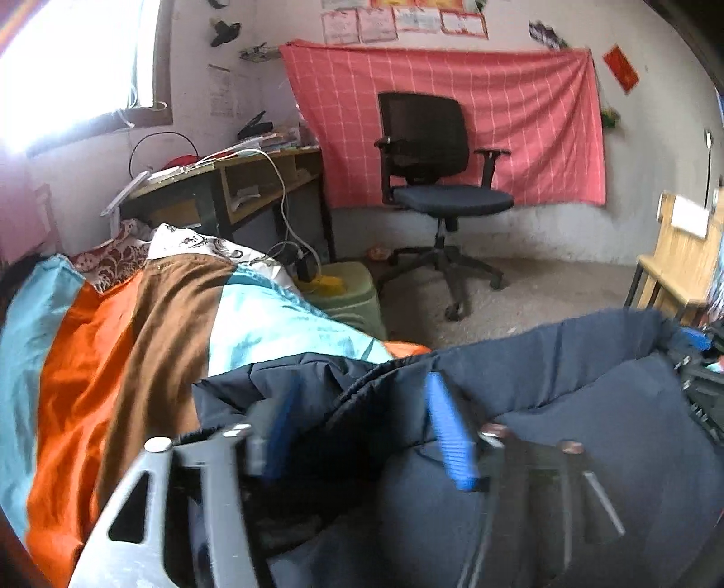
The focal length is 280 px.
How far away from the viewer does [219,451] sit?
60 mm

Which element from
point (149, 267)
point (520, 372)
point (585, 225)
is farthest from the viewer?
point (585, 225)

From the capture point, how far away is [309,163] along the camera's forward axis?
1.15 m

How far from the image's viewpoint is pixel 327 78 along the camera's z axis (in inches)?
42.13

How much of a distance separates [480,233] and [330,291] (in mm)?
1209

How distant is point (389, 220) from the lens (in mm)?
1566

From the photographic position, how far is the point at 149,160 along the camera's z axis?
22.58 inches

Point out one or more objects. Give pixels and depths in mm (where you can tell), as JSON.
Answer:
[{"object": "dark padded jacket", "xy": [565, 408]}, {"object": "desk", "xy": [254, 181], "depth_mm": 651}, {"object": "office chair", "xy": [435, 172], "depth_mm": 1245}, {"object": "red checked cloth", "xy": [520, 117], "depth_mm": 1108}]

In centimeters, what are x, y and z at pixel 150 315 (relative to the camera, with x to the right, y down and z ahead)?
(-24.1, 1.2, 24.5)

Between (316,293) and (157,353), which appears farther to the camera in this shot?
(316,293)

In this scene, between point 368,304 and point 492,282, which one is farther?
point 492,282

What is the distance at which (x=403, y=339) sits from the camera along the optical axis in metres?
1.06

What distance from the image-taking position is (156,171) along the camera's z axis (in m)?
0.62

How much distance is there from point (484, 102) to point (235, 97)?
1.29 meters

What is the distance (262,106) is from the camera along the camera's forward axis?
1.20 m

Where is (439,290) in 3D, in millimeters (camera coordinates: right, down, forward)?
(373, -69, 1344)

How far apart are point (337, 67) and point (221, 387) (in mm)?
1548

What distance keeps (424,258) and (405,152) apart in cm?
51.9
